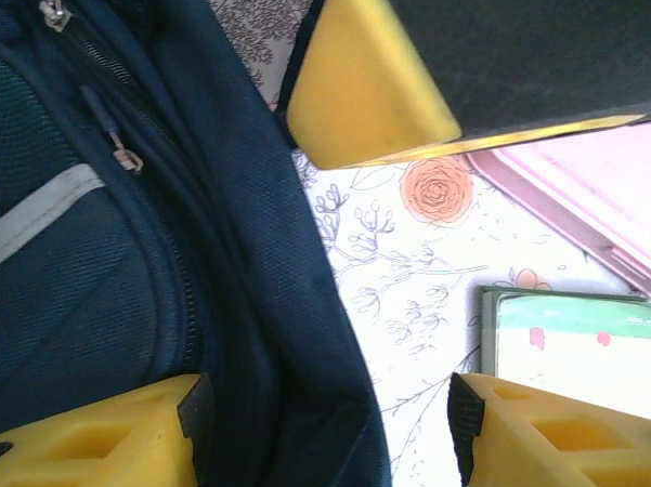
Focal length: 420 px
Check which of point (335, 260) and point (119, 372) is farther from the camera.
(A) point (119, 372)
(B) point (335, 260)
B
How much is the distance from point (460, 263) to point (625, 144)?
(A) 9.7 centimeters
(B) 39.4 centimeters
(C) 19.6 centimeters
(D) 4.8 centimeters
A
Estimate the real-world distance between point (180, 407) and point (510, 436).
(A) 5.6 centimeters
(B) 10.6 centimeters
A
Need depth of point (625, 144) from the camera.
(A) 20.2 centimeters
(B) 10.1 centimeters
A
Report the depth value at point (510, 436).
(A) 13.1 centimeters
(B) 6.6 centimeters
B
